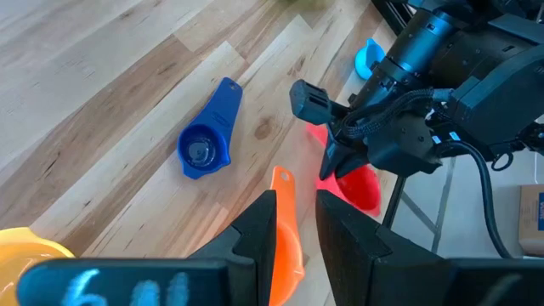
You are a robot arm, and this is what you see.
1. If this photo were mirrored side-to-side, on which side of centre would the yellow cup at (27, 250) be: right or left?
[A] right
[B] left
[A]
2. If the orange cup at (287, 275) were nudged slightly leftward in the image, would it get farther sideways from the yellow cup at (27, 250)?
[A] yes
[B] no
[B]
